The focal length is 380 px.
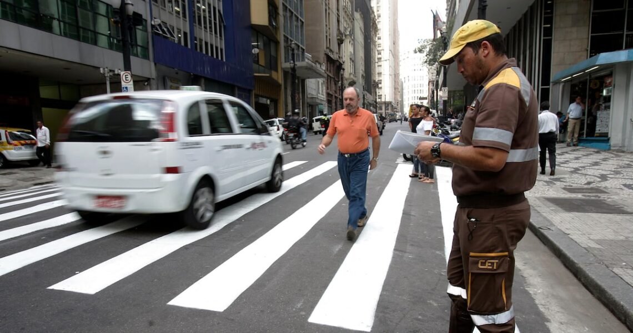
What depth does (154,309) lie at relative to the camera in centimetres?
301

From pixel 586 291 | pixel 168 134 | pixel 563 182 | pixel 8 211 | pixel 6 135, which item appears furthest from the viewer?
pixel 6 135

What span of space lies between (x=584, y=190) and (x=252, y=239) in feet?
21.1

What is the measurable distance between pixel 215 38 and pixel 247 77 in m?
5.14

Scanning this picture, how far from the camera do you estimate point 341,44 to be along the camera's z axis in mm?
68875

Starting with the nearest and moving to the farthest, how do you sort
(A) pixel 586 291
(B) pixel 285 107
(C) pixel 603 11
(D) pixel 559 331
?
(D) pixel 559 331 < (A) pixel 586 291 < (C) pixel 603 11 < (B) pixel 285 107

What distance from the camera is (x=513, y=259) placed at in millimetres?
2025

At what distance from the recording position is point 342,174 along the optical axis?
16.7 ft

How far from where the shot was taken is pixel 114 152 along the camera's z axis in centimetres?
464

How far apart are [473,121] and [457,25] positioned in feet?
108

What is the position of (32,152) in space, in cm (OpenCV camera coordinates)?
(-1088, -55, 1468)

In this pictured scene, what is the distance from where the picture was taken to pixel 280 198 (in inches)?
285

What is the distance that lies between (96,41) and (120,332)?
18.6m

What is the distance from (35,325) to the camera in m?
2.76

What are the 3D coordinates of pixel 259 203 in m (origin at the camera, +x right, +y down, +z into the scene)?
(-1.01, 0.65, 6.74)

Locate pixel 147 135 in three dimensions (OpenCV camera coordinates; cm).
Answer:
(-202, -37, 459)

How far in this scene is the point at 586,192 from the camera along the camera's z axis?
720 centimetres

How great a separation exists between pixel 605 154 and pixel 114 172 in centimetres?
1505

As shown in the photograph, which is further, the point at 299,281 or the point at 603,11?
the point at 603,11

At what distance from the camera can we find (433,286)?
3.49 m

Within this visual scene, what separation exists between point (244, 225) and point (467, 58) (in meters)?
4.11

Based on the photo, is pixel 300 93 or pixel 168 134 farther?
pixel 300 93

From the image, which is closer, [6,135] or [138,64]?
[6,135]
